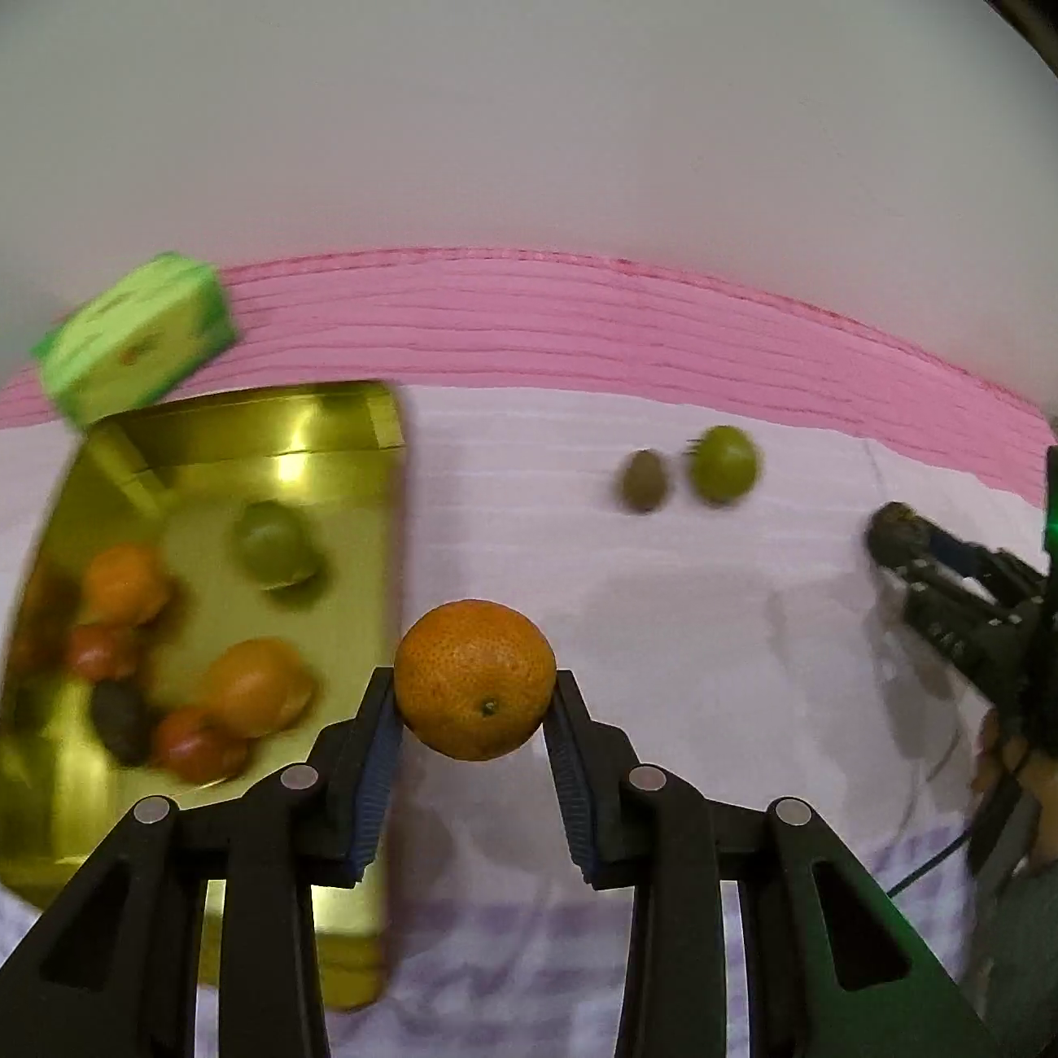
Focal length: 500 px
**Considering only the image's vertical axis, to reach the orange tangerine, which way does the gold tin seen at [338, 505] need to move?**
down

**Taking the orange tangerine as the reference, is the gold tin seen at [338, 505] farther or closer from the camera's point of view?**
farther

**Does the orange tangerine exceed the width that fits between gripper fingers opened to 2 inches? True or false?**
False.

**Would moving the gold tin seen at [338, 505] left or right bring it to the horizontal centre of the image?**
right

